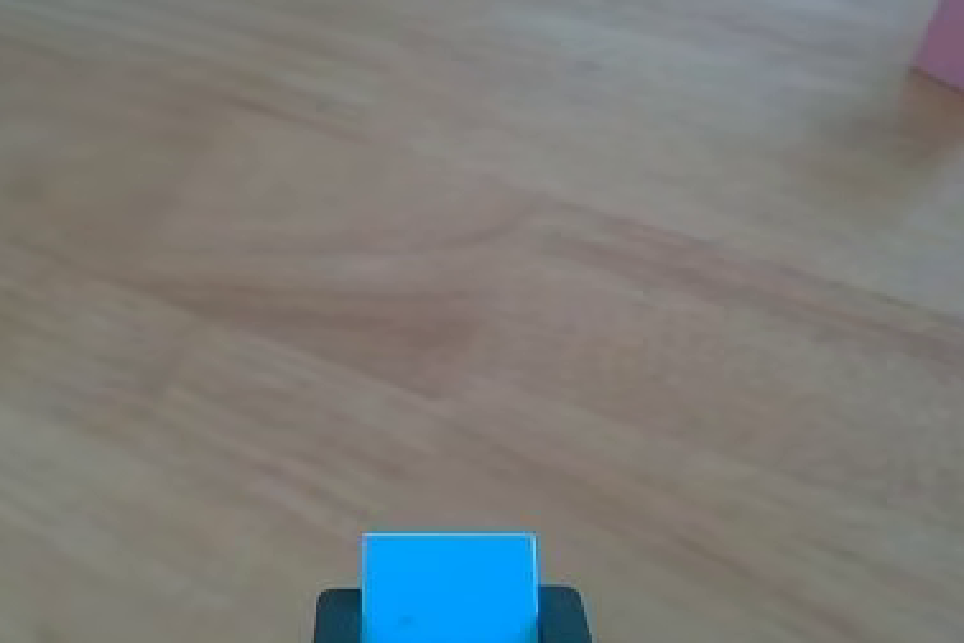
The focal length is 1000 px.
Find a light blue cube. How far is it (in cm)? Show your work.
Location: (452, 600)
Opposite edges: (363, 623), (536, 623)
Apparent size = 536 - 363 = 173 px
True size ≈ 2.9 cm
Depth = focal length × true size / apparent size = 1000 × 2.9 / 173 = 16.8 cm
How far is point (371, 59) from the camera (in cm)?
33.4
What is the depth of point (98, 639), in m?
0.241
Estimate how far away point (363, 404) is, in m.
0.267
